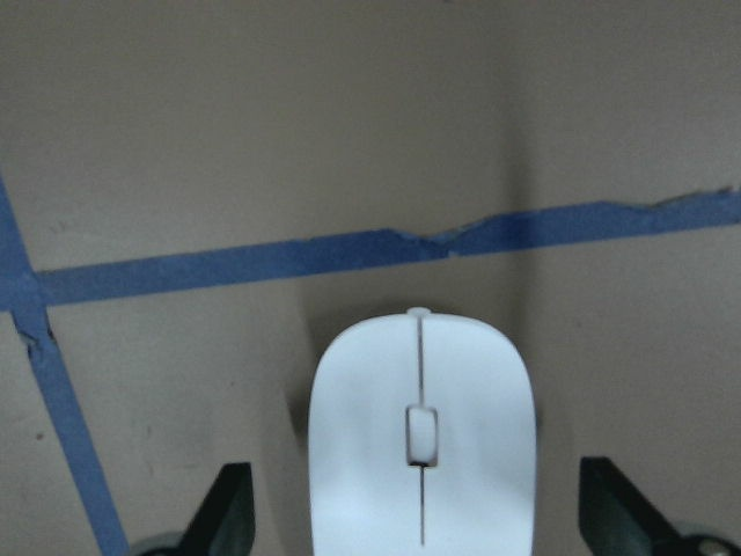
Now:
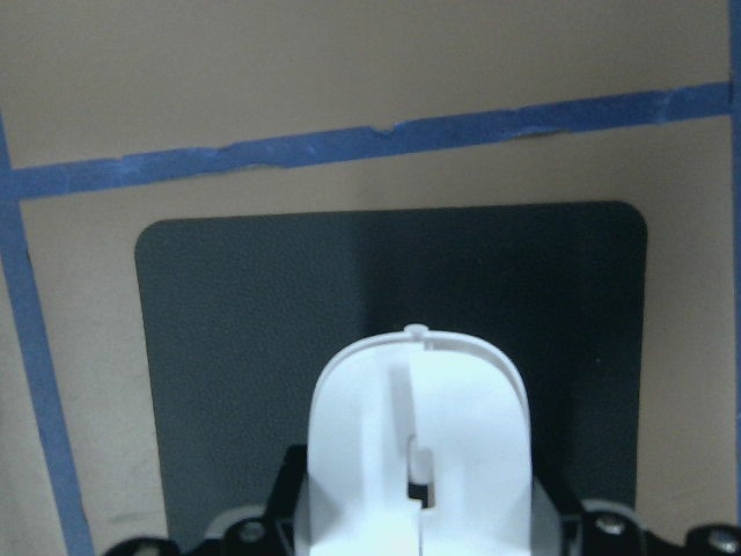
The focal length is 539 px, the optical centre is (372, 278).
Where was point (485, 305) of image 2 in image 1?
out of view
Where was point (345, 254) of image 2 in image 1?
out of view
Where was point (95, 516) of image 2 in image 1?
out of view
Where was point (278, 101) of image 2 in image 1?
out of view
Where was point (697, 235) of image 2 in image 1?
out of view
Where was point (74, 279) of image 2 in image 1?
out of view
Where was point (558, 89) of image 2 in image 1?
out of view
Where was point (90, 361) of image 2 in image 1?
out of view
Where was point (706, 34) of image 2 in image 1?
out of view
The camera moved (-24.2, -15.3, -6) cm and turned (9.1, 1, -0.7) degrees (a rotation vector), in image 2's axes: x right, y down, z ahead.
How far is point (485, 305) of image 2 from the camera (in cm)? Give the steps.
Same point in image 1: out of view, so can't triangulate
Estimated depth ≈ 17.5 cm
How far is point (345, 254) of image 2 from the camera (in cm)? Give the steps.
Same point in image 1: out of view, so can't triangulate
Estimated depth ≈ 17.3 cm
